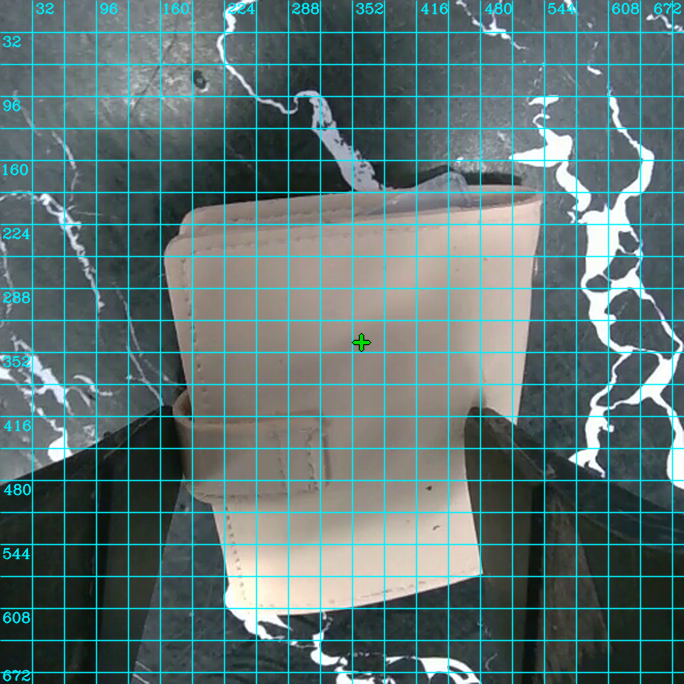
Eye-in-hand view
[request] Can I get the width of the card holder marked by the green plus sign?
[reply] 7.9cm
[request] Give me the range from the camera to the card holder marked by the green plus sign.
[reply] 13.0cm
